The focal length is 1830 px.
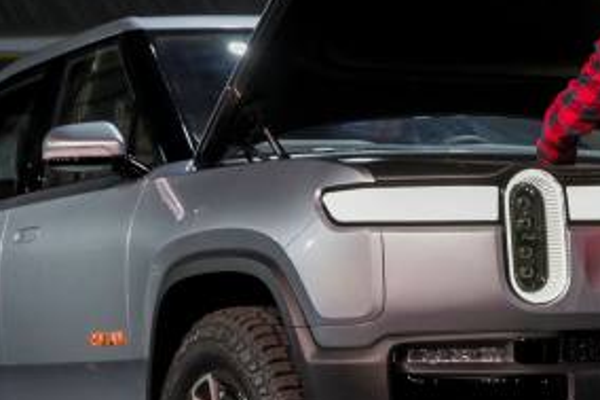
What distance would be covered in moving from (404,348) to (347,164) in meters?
0.43

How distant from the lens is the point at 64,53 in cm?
548

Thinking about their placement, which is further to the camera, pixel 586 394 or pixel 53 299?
pixel 53 299

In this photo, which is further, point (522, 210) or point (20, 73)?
point (20, 73)

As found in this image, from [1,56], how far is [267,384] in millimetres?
5027

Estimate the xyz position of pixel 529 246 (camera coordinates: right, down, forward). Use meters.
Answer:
(0.48, 0.10, 3.84)

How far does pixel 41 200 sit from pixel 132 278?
0.67 metres

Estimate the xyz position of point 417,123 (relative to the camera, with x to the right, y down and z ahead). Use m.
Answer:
(0.31, -0.20, 4.81)

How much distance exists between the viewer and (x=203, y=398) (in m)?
4.31

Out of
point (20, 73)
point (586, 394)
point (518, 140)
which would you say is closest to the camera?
point (586, 394)

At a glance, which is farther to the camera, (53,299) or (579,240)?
(53,299)

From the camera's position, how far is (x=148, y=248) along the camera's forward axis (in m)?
4.61

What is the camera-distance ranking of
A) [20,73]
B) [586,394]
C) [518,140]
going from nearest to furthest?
[586,394] < [518,140] < [20,73]

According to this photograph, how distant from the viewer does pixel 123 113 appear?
5.13 meters

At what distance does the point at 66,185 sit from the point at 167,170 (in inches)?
25.1

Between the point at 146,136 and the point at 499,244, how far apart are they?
1.42 metres

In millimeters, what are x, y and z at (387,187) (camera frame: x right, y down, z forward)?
(185, -27, 3870)

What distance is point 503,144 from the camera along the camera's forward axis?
480cm

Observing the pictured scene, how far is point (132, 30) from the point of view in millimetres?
5040

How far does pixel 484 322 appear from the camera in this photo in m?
3.78

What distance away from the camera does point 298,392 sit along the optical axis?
4006mm

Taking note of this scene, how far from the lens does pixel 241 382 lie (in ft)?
13.5

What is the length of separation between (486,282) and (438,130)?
106 cm
